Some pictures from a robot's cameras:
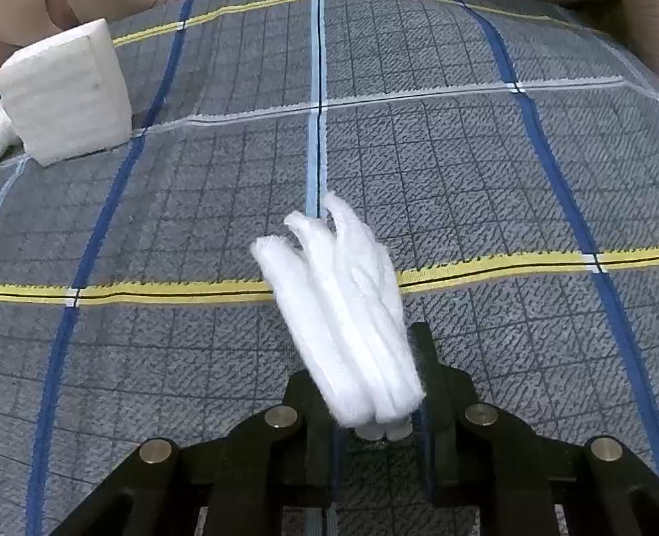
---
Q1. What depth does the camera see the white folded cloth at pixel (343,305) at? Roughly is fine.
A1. About 94 millimetres

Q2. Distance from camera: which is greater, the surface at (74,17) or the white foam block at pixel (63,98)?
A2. The surface at (74,17)

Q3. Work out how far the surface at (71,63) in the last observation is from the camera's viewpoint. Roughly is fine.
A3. About 159 millimetres

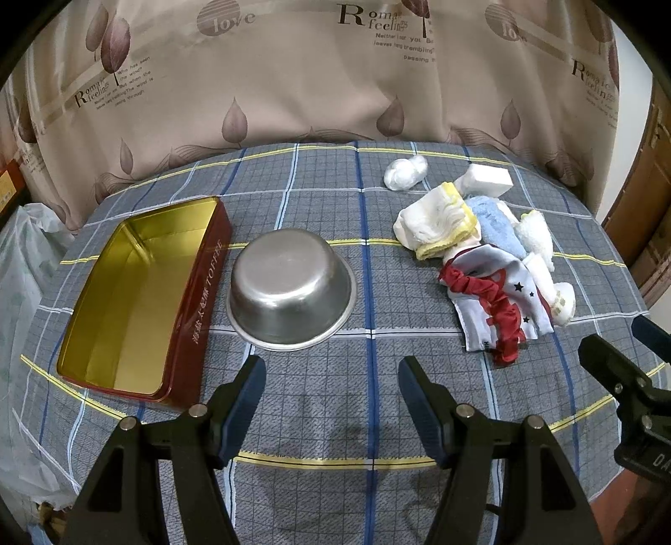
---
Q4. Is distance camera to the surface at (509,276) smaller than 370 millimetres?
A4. Yes

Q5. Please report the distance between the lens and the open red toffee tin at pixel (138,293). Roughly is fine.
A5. About 255 millimetres

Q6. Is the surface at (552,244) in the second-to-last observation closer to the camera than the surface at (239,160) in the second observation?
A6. Yes

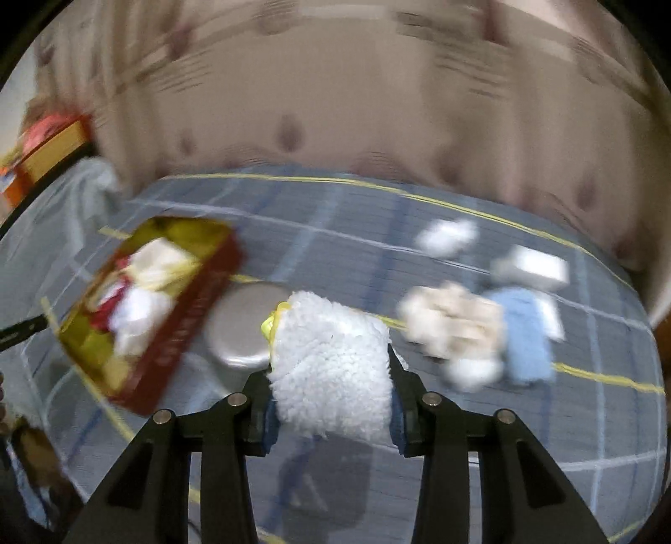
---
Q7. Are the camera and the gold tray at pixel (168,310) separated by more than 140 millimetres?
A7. Yes

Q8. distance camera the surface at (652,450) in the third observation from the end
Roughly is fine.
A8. About 88 millimetres

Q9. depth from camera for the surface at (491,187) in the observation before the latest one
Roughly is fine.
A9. About 269 millimetres

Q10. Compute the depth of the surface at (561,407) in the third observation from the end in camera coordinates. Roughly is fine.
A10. About 103 millimetres

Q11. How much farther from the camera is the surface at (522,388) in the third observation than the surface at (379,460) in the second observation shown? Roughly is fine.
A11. 32 millimetres

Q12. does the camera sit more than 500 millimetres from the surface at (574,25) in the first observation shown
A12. No

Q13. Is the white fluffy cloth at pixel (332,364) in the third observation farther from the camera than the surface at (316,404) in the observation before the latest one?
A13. No

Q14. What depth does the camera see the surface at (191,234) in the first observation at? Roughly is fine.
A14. About 161 millimetres

